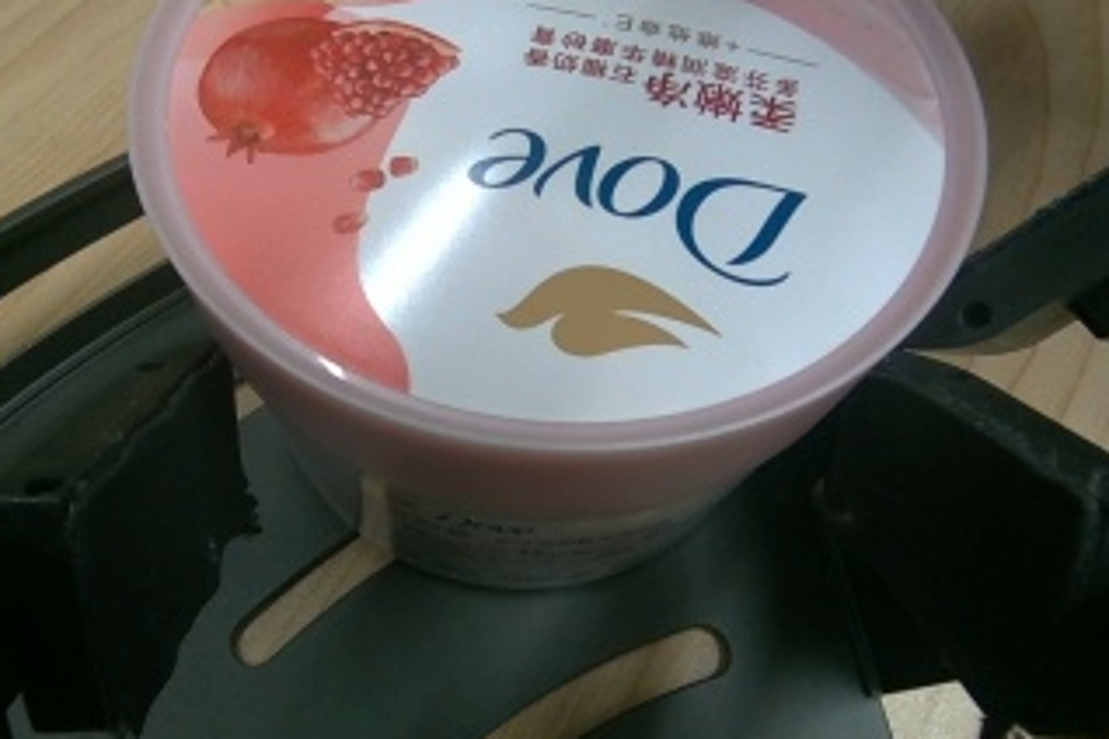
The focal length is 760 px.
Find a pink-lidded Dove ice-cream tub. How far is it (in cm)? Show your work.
Location: (563, 186)
Edge pixels: (176, 263), (957, 263)
Size in the image = 957 - 176 = 781 px
Actual size ≈ 8.0 cm
Distance = focal length · actual size / size in the image = 760 · 8.0 / 781 = 7.8 cm
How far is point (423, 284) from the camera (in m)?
0.076
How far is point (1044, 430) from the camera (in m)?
0.070
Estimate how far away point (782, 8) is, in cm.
9.3
